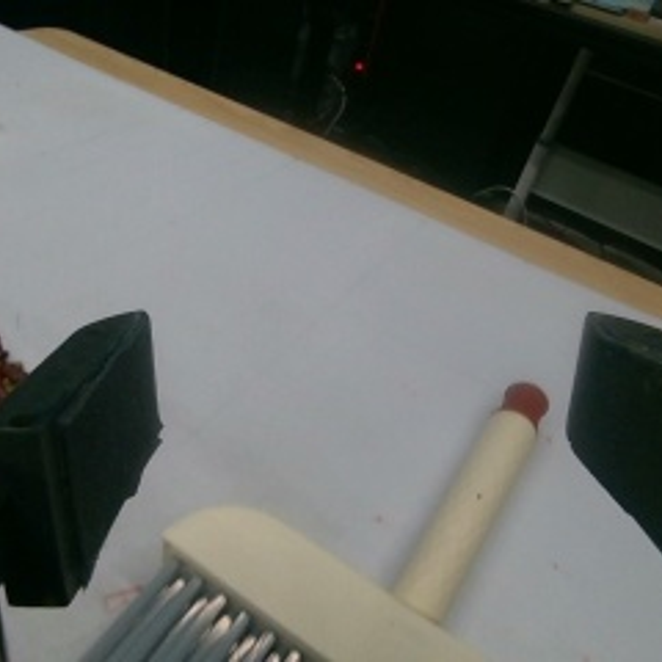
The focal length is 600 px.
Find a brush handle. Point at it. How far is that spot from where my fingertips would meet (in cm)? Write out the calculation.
Where the fingertips would meet: pixel (363, 365), depth ≈ 11.2 cm
Brush handle: pixel (437, 566), depth ≈ 21.3 cm
Forward = object depth - fingertip depth = 21.3 - 11.2 = 10.1 cm
Right of the fingertips ≈ 3.4 cm
Down from the fingertips ≈ 7.8 cm
Distance = √(forward² + right² + down²) = √(10.1² + 3.4² + 7.8²) = 13.2 cm
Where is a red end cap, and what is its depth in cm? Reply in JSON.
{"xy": [525, 401], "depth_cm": 28.0}
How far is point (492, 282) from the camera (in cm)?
40.2
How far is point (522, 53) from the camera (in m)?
1.575
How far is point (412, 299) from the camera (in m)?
0.369
